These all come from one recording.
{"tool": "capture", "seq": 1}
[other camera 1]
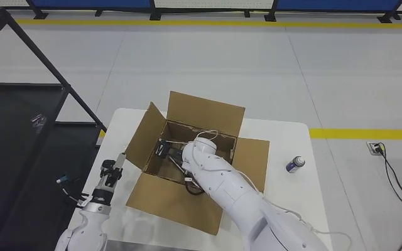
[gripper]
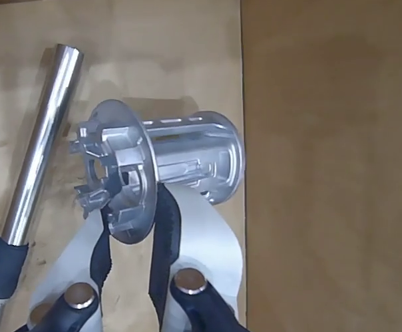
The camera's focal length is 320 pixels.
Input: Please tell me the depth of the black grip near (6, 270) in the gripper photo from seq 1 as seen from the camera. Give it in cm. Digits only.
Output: 15.0
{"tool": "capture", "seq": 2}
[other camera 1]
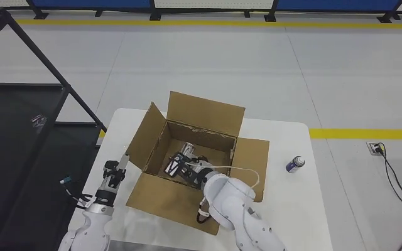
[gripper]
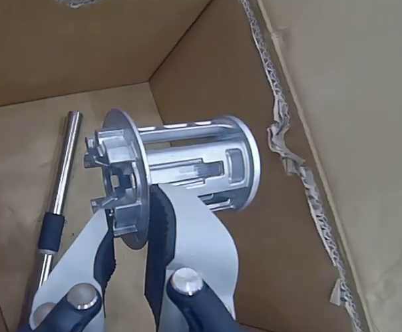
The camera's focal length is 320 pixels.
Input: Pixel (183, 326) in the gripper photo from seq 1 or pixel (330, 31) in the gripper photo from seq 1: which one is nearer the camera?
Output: pixel (183, 326) in the gripper photo from seq 1
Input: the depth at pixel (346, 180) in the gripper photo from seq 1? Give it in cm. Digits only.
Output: 15.0
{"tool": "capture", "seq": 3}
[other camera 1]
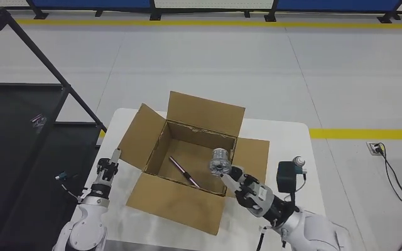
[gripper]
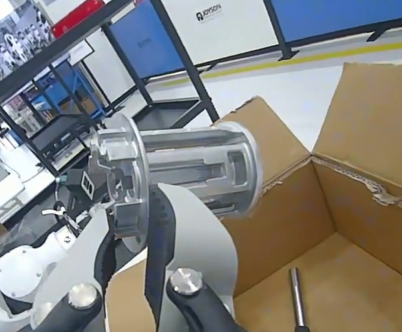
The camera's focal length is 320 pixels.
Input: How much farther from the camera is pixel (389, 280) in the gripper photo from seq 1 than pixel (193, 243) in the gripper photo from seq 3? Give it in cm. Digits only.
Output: 3.9
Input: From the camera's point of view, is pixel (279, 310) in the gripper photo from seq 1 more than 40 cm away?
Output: No.
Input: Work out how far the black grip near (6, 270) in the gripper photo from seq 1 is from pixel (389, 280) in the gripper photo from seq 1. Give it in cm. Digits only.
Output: 17.8
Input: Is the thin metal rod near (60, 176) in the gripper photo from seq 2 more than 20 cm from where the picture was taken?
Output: Yes.
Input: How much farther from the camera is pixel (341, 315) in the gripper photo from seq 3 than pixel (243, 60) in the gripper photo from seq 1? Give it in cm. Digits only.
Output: 23.0
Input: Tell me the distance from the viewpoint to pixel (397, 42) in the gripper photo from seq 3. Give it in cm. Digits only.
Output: 221.6
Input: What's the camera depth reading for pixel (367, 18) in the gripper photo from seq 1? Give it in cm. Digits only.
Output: 13.1
